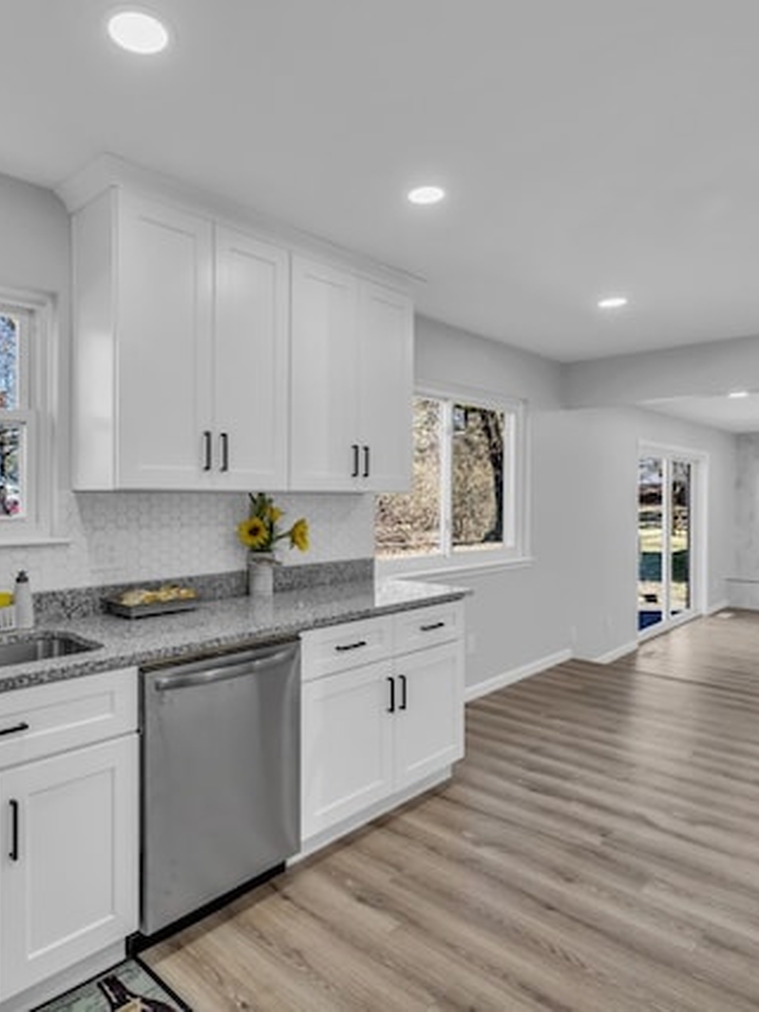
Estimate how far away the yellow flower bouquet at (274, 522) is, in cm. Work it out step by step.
Opposite edges: (237, 528), (309, 528)
True size ≈ 32.4 cm
Apparent size = 309 − 237 = 72 px
Focal length ≈ 700 px
Distance from the camera = focal length × true size ÷ apparent size = 700 × 32.4 ÷ 72 = 315.0 cm
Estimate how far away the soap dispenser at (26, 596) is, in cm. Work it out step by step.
Opposite edges: (22, 570), (25, 629)
True size ≈ 19.6 cm
Apparent size = √((25 − 22)² + (629 − 570)²) = 59 px
Distance from the camera = focal length × true size ÷ apparent size = 700 × 19.6 ÷ 59 = 232.5 cm
